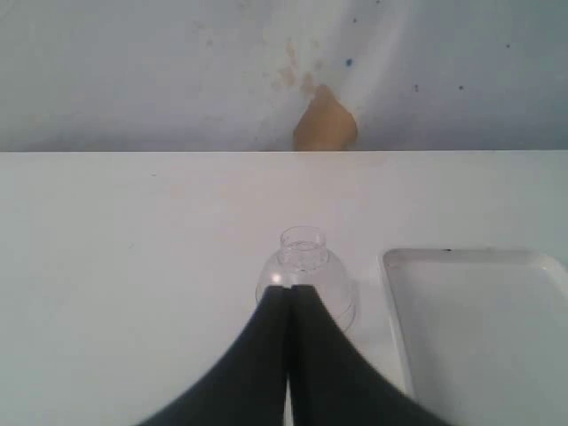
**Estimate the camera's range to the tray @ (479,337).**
36.4 cm

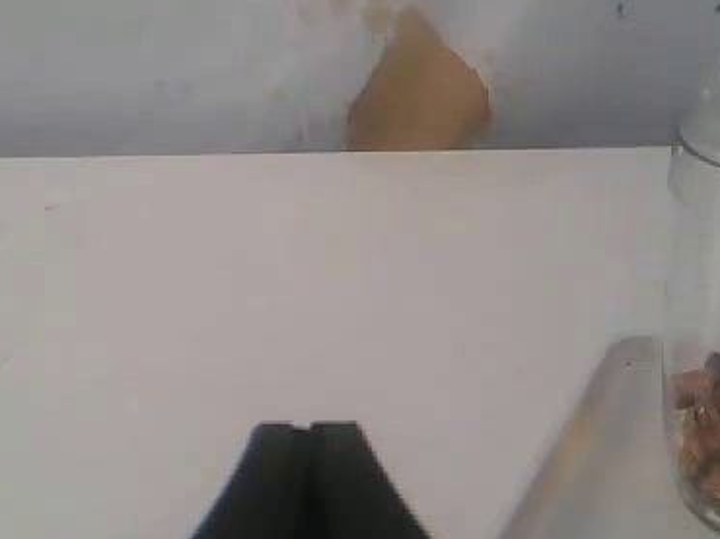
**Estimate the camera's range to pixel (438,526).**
38.2 cm

